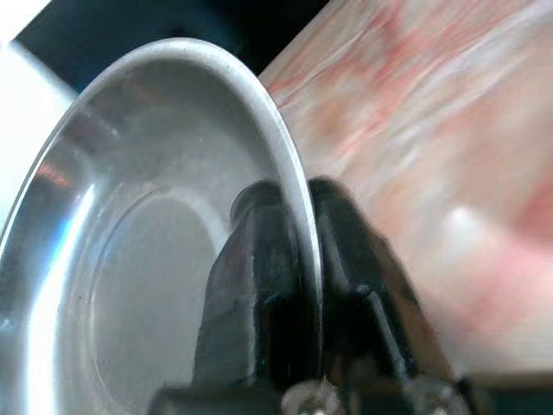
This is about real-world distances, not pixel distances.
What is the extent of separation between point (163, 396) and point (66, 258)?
0.491 feet

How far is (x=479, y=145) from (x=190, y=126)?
0.615ft

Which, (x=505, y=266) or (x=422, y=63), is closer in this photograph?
(x=505, y=266)

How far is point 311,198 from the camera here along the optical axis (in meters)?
0.075

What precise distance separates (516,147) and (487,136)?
23mm

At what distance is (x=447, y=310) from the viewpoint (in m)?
0.168

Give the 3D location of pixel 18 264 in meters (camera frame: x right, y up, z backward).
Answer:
(-0.133, -0.030, -0.177)

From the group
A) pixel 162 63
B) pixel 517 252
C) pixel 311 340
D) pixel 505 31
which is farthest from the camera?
pixel 505 31

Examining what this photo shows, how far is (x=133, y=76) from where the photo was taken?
13.9cm

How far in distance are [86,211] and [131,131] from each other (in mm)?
54

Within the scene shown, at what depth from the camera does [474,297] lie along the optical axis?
6.37 inches

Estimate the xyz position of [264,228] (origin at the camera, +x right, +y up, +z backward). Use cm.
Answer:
(-0.2, -0.5, -6.7)

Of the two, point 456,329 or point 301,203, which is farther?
point 456,329

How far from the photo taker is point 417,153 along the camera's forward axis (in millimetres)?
257

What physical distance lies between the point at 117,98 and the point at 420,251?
18.0 cm

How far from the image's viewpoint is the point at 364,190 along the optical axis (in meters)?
0.272

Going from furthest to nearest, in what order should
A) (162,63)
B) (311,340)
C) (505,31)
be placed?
(505,31)
(162,63)
(311,340)

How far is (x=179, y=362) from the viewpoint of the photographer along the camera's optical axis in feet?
0.394

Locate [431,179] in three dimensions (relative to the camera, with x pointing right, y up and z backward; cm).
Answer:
(10.5, 1.7, -23.2)

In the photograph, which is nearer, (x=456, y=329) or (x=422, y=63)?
(x=456, y=329)

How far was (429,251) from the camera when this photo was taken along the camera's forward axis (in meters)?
0.198

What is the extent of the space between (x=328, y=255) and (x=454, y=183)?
0.183 meters

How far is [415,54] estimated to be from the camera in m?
0.340
